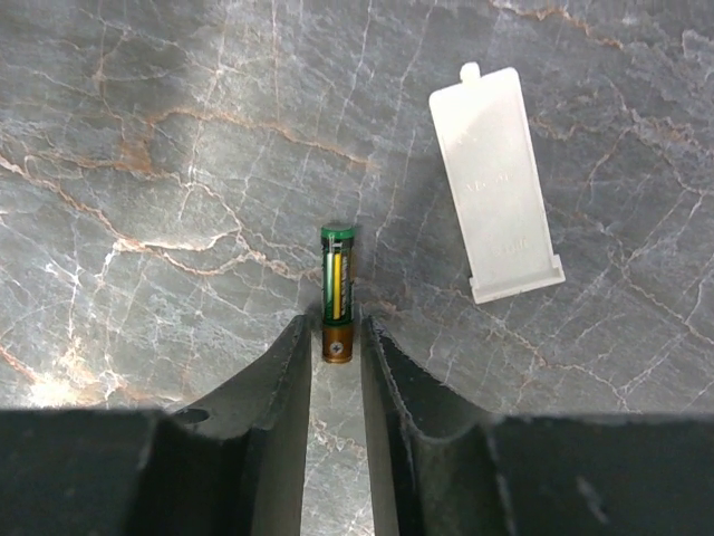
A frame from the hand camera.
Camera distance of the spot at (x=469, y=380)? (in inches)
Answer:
From where the picture was taken, the spot at (x=469, y=380) is about 6.2 inches away.
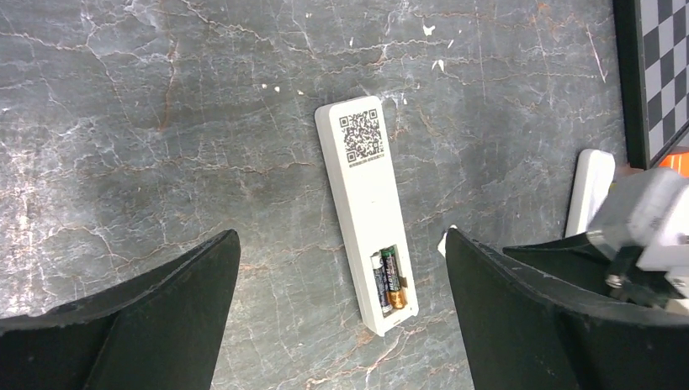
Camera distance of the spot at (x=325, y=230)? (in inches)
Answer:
From where the picture was taken, the spot at (x=325, y=230) is about 8.8 inches away.
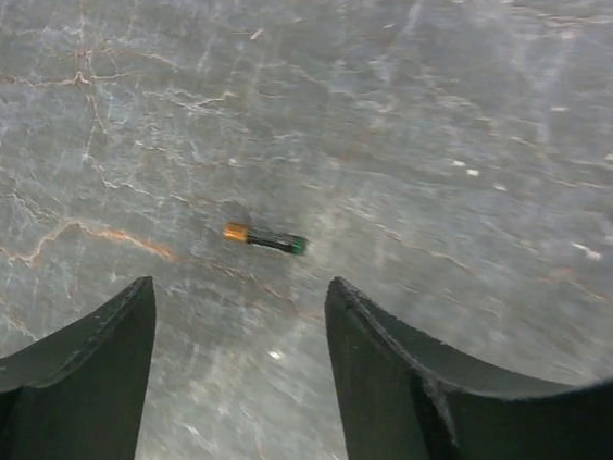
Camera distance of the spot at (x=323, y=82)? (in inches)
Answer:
From where the picture was taken, the spot at (x=323, y=82) is about 9.9 inches away.
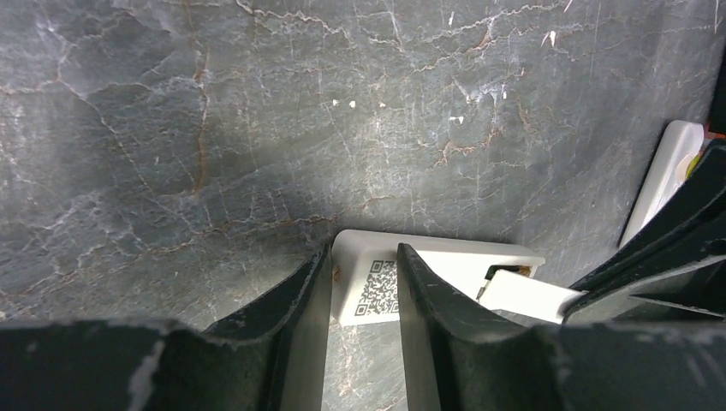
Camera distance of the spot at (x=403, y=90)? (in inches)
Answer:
From where the picture was taken, the spot at (x=403, y=90) is about 5.8 inches away.
